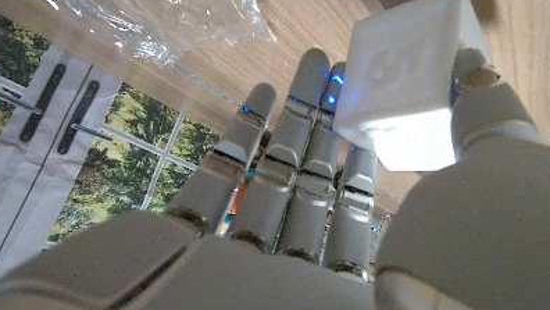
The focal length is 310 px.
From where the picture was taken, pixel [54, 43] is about 0.591 metres away.
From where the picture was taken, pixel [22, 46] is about 0.571 metres away.
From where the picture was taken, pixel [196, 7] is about 0.271 metres away.
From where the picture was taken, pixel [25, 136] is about 0.571 metres away.
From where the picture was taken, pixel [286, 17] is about 0.225 metres away.
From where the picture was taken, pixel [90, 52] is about 0.546 metres away.
